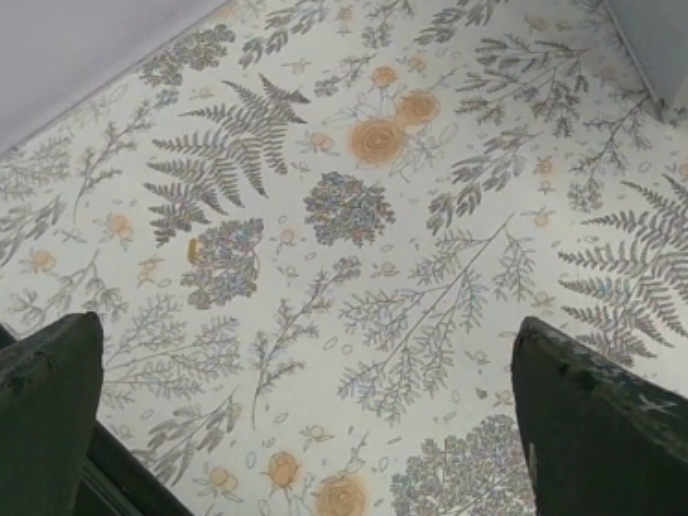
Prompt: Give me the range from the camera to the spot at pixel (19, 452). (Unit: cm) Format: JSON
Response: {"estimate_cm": 11}

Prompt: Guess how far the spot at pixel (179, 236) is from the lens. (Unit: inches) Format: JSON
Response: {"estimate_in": 22}

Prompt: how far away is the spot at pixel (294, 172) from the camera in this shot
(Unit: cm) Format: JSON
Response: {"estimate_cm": 56}

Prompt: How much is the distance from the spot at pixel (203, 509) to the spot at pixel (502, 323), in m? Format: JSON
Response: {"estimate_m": 0.21}

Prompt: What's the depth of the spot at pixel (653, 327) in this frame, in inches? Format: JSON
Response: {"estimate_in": 20}

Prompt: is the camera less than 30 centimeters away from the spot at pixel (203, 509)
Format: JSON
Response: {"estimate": false}

